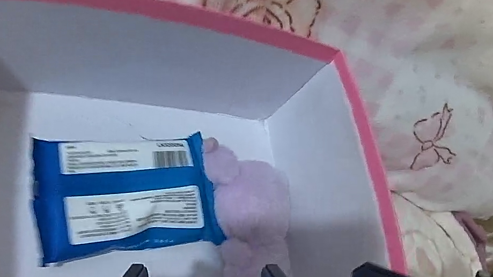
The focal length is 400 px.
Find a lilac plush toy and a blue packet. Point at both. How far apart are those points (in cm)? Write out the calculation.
Lilac plush toy: at (250, 194), depth: about 25.3 cm
Blue packet: at (102, 196), depth: about 24.5 cm
Difference across the image: about 9.3 cm
Depth difference = 25.3 - 24.5 = 0.8 cm
Straight-line distance = sqrt(difference across the image^2 + depth difference^2) = sqrt(9.3^2 + 0.8^2) = 9.3 cm
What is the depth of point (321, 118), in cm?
28.8
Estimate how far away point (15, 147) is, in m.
0.25
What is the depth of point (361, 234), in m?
0.24
